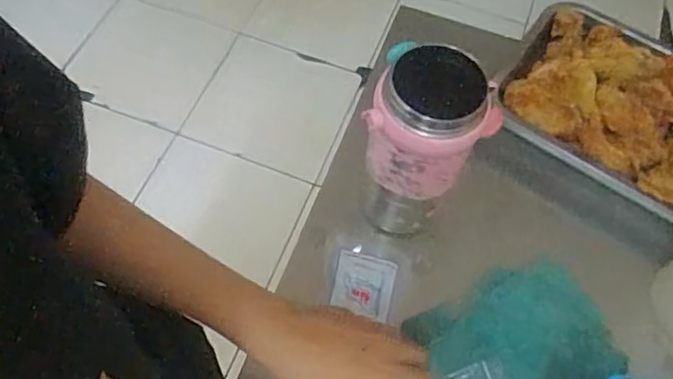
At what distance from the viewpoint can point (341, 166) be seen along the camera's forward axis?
2.300 ft

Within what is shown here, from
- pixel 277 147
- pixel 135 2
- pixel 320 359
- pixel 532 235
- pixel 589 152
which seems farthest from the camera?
pixel 135 2

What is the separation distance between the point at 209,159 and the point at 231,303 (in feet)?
4.512

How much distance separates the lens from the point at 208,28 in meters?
2.031

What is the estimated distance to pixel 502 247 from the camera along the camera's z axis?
31.37 inches

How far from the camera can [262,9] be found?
2061 millimetres

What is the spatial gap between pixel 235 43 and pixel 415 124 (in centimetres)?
157.6

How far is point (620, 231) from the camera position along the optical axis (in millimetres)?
715

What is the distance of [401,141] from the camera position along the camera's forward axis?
510 millimetres

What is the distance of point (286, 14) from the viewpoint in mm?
2043

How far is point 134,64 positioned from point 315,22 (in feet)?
1.963

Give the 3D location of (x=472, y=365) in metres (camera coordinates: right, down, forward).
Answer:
(0.123, 0.160, 0.576)

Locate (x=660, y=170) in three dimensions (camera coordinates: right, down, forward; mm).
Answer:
(352, -21, 698)

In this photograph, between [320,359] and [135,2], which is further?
[135,2]

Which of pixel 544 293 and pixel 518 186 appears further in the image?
pixel 518 186

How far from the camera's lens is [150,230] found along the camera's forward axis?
0.436 metres

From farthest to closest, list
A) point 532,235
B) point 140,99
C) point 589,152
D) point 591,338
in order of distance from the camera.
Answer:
point 140,99, point 532,235, point 589,152, point 591,338

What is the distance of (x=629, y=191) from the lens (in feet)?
2.249

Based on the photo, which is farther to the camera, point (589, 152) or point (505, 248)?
point (505, 248)

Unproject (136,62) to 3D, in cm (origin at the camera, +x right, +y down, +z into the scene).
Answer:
(-64.1, -40.7, 195.3)

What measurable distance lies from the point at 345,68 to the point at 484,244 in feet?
3.885

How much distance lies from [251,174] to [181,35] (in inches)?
22.86

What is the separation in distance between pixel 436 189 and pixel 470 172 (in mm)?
217
